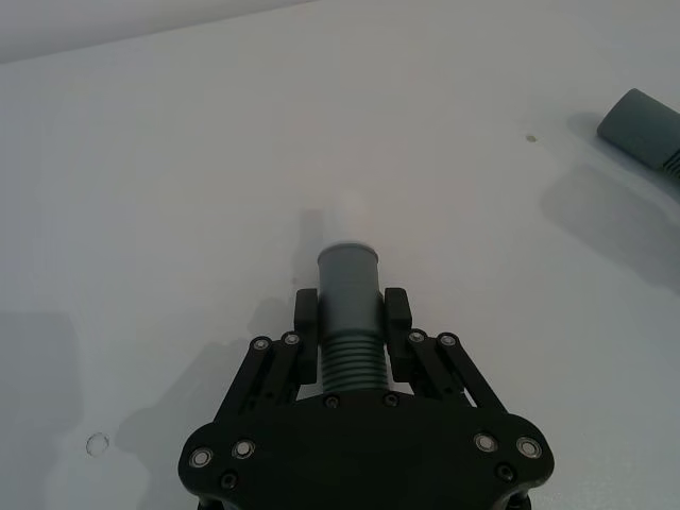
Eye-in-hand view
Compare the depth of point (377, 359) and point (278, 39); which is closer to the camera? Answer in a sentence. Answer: The closer one is point (377, 359).
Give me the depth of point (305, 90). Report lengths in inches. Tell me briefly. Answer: Looks like 10.3 in.
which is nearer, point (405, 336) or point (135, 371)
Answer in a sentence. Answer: Point (405, 336) is in front.
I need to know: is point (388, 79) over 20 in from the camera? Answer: no
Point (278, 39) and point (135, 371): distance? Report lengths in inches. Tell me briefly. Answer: 9.1 in
